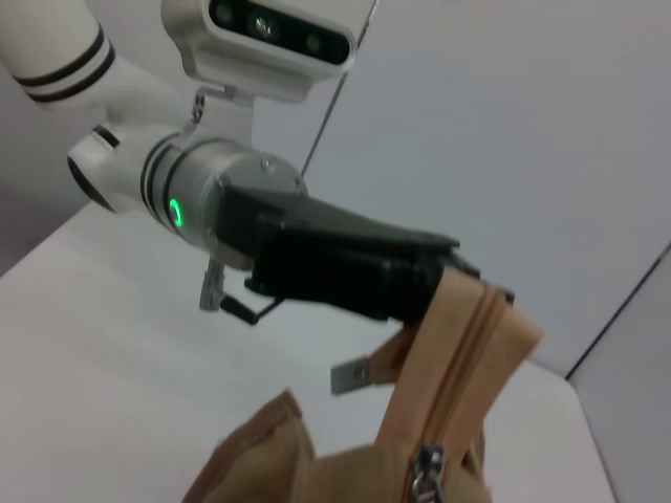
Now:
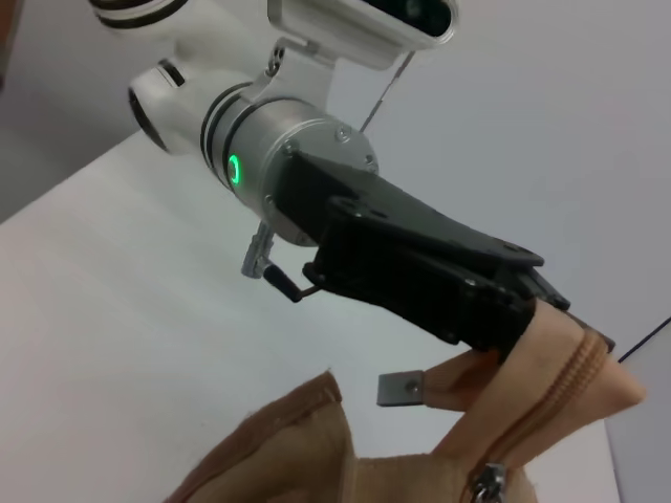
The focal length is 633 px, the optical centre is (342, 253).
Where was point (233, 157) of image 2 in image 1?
[173, 202]
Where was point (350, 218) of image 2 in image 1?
[276, 229]
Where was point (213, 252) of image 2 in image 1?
[173, 305]
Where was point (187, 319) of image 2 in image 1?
[155, 373]
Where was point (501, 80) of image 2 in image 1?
[425, 104]
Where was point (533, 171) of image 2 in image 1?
[469, 184]
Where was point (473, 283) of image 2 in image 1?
[388, 265]
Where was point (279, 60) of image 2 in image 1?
[201, 107]
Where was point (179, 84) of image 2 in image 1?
[114, 145]
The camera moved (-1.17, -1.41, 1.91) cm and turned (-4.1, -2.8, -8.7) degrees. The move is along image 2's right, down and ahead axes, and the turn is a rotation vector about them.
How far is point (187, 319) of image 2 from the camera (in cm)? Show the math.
Match in image 1: (155, 373)
Lens distortion: small
With the camera's turn undone = (155, 373) rotated by (4.1, 2.8, 8.7) degrees = (177, 299)
Parallax in y = 299 − 319 = -20 px
Pixels from centre = 299 − 253 = 46 px
Depth = (focal length × move down − pixels from centre × move ahead) / parallax = (633 × (-1.41) − 46 × 1.91) / (-20) = (-892.53 − 87.86) / (-20) = -980.39 / (-20) = 49.0 cm
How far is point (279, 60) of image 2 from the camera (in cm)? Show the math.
Match in image 1: (201, 107)
Lens distortion: small
With the camera's turn undone = (201, 107) rotated by (4.1, 2.8, 8.7) degrees = (258, 42)
Parallax in x = 258 − 279 = -21 px
Pixels from centre = 258 − 342 = -84 px
Depth = (focal length × move right − pixels from centre × move ahead) / parallax = (633 × (-1.17) − (-84) × 1.91) / (-21) = (-740.61 − (-160.44)) / (-21) = -580.17 / (-21) = 27.6 cm
